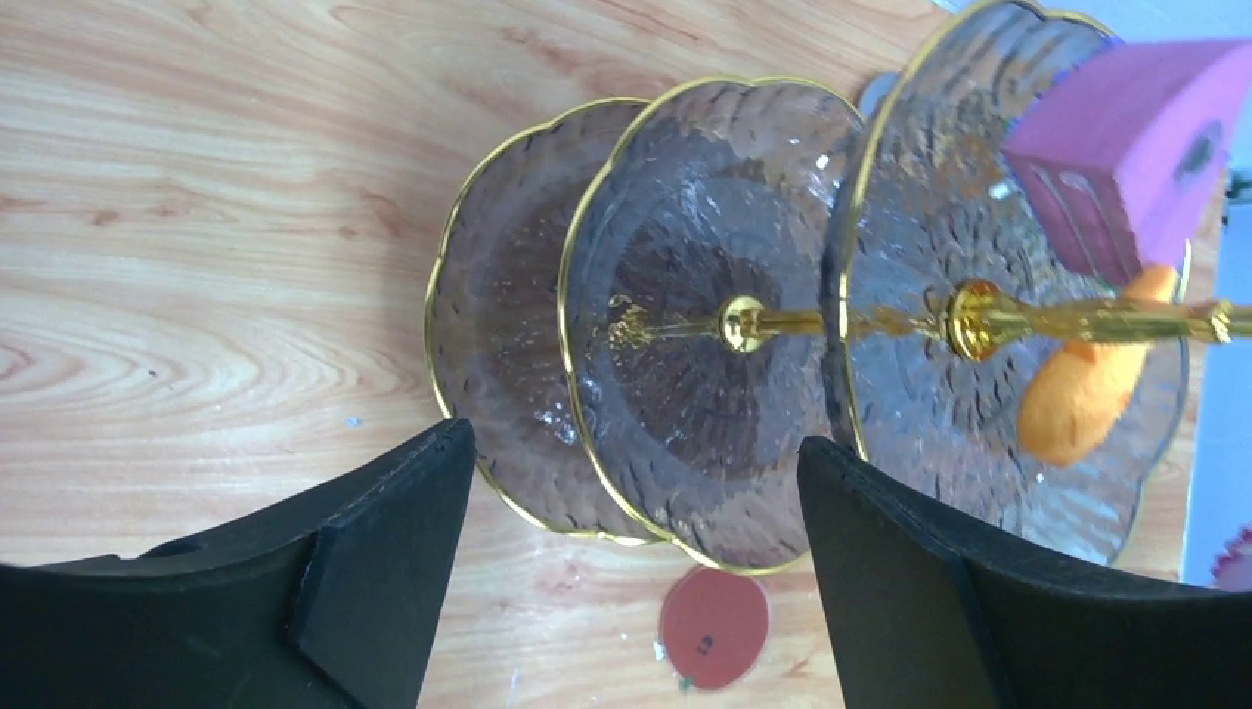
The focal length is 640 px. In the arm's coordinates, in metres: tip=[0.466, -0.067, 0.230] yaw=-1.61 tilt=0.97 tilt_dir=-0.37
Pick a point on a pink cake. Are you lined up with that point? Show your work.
Pink cake: pixel (1119, 144)
Spot straight below the gripper: (465, 400)
Offset right in the picture ≈ 0.084 m
Offset up in the picture ≈ 0.066 m
Picture right, in the arm's axes = (cos(yaw), sin(yaw)) = (cos(-1.61), sin(-1.61)) = (-0.039, -0.999)
Picture up, in the arm's axes = (-sin(yaw), cos(yaw)) = (0.999, -0.039)
Move = offset right × picture right + offset up × picture up = 0.084 × (-0.039, -0.999) + 0.066 × (0.999, -0.039) = (0.063, -0.086) m
Goal = tip + move = (0.466, -0.067) + (0.063, -0.086) = (0.529, -0.153) m
Length of the move = √(0.063² + (-0.086)²) = 0.107 m
Lined up (within 0.02 m)? 0.107 ≥ 0.02, so no
